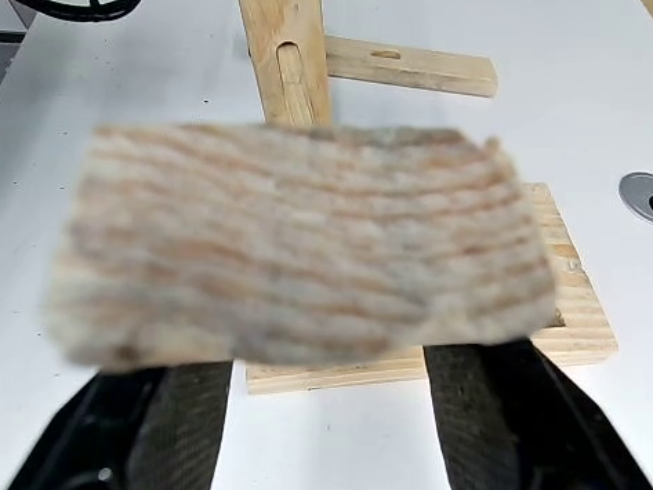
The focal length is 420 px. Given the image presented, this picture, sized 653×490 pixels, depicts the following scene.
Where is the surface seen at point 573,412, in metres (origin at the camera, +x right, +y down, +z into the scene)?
(0.036, 0.024, 0.060)

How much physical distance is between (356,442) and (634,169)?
34.9cm

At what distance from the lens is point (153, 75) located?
15.49 inches

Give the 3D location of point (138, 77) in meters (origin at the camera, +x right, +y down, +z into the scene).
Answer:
(-0.171, -0.151, 0.389)

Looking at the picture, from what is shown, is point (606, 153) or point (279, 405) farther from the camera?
point (606, 153)

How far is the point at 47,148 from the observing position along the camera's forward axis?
33.8 cm

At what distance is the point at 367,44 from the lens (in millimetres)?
423

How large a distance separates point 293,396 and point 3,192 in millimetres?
266

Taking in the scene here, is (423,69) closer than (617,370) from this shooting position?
No

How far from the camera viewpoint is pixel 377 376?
262 millimetres

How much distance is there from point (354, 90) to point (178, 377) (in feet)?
1.26

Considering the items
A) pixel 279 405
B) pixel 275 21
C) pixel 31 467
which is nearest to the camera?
pixel 31 467

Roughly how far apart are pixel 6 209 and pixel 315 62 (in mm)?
262

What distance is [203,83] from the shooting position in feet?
1.29

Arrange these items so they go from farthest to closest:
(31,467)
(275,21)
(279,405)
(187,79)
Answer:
(187,79) > (279,405) > (275,21) > (31,467)

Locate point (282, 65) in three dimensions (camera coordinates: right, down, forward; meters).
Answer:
(-0.020, -0.079, 0.190)

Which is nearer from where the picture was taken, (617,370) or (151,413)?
(151,413)

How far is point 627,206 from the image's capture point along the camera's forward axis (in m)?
0.36

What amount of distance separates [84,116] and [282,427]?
30.4 centimetres

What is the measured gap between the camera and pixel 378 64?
16.07 inches

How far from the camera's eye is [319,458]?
236mm

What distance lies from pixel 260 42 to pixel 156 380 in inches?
6.38

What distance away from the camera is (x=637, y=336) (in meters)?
0.30
